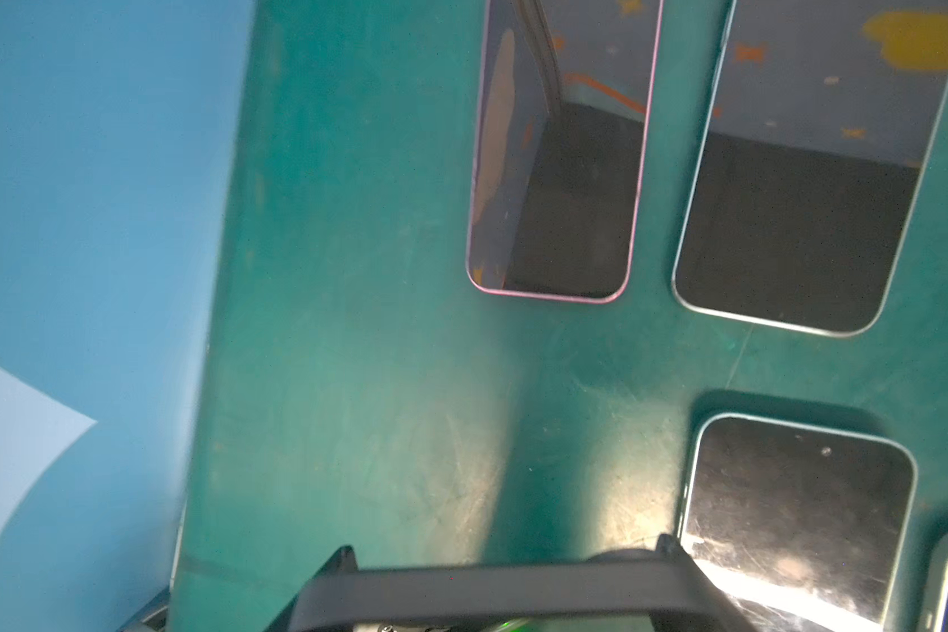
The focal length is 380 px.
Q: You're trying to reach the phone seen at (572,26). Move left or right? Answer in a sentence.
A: It's right for the phone seen at (572,26).
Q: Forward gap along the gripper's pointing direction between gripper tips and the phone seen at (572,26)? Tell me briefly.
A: 0.136 m along the approach axis.
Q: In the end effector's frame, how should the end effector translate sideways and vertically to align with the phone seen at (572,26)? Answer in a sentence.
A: Go 0.033 m right and 0.127 m up.
